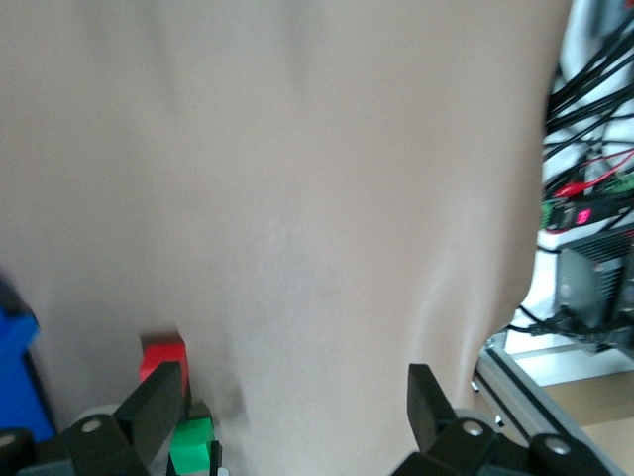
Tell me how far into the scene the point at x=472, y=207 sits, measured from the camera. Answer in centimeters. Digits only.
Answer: 38.2
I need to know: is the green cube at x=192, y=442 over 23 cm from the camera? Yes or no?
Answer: yes
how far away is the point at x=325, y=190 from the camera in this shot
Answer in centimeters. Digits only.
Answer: 35.2
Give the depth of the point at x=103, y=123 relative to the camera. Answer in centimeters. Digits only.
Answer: 29.9
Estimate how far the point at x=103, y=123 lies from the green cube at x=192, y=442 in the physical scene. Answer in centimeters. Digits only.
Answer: 31.9
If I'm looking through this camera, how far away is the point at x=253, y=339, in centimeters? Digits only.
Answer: 40.8
